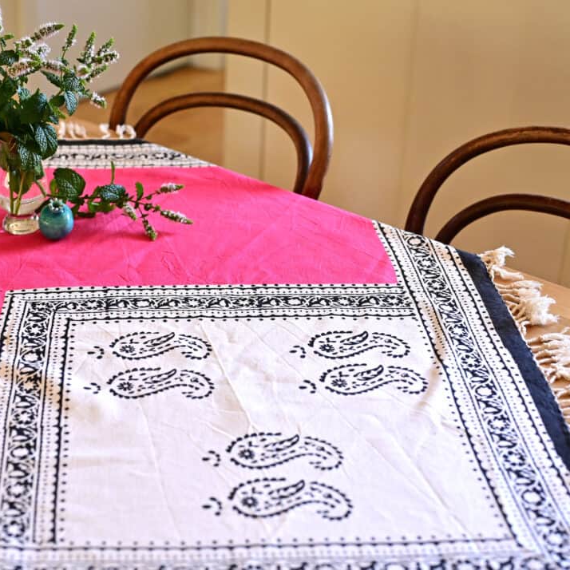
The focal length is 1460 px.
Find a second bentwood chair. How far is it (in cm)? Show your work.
Position in the image: (241, 102)
Endpoints: (135, 66), (331, 132)
Apparent size = sqrt((331 - 135)^2 + (132 - 66)^2) = 207 px
Actual size: about 35.5 cm
Distance = focal length * actual size / apparent size = 1460 * 35.5 / 207 = 250.4 cm
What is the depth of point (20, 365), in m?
1.880
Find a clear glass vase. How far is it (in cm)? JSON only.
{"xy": [9, 203], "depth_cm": 215.2}
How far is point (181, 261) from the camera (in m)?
2.092
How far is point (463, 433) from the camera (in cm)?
177.3
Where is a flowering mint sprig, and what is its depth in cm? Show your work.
Position in the image: (112, 199)
Endpoints: (49, 186), (190, 219)
Apparent size = sqrt((190 - 49)^2 + (219 - 186)^2) = 145 px
Actual size: about 21.6 cm
Distance = focal length * actual size / apparent size = 1460 * 21.6 / 145 = 217.5 cm
